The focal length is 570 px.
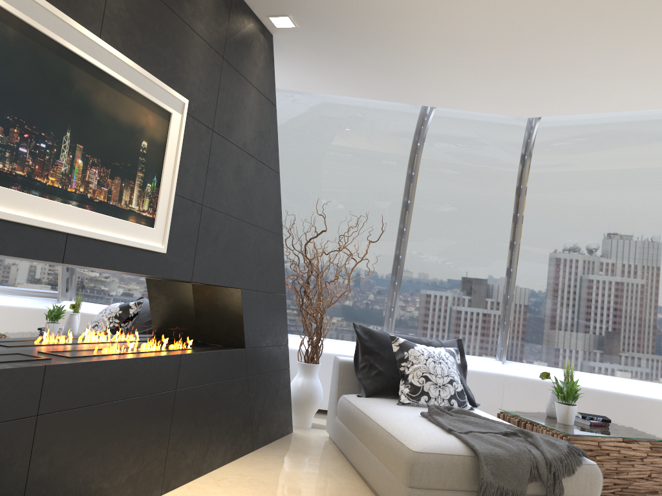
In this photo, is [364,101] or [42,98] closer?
[42,98]

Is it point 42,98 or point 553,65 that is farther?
point 553,65

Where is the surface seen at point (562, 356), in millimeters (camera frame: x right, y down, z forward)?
(2465, 1162, 6115)

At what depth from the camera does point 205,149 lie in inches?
127

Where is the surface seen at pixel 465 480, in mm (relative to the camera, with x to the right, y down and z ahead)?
(712, 1233, 3042)

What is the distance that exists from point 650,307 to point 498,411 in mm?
1809

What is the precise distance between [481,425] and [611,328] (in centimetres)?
302

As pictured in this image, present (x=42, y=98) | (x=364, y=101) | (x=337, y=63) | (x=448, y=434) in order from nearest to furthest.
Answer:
(x=42, y=98), (x=448, y=434), (x=337, y=63), (x=364, y=101)

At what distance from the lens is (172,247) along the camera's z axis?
2990 mm

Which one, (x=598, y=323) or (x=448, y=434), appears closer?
(x=448, y=434)

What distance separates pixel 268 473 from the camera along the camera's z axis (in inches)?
146

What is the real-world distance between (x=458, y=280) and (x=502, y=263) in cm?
51

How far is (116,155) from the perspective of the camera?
2.52 m

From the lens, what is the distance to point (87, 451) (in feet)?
8.22

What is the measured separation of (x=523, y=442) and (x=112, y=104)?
283cm

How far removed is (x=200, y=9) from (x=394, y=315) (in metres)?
3.87

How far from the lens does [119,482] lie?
2736mm

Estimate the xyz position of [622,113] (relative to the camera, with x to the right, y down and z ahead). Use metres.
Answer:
(2.66, -1.23, 5.24)

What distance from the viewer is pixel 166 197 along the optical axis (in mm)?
2879

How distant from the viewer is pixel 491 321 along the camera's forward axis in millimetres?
6385

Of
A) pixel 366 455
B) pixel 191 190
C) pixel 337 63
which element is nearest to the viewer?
pixel 191 190

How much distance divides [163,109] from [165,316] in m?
1.40

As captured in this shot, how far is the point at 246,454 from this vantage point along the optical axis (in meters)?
4.07
